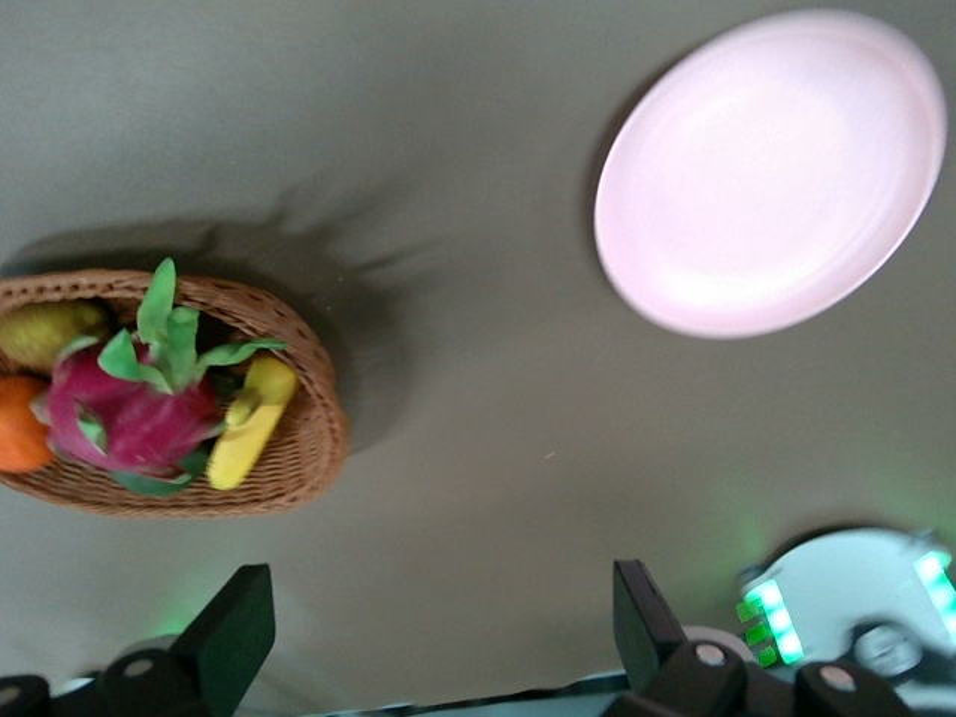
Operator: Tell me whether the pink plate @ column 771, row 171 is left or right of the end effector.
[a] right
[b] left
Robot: a
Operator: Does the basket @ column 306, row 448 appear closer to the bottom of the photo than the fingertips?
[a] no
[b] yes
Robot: a
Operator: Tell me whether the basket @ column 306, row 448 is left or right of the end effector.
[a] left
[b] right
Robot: a
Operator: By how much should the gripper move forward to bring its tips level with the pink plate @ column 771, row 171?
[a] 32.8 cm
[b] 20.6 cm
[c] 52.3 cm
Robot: b
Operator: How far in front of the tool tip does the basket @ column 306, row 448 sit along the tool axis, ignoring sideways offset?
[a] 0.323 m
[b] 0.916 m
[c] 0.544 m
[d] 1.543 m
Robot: a
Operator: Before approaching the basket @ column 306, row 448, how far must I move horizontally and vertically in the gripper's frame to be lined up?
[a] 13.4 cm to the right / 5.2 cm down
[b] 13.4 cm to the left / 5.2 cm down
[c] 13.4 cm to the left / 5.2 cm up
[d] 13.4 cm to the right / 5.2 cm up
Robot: b
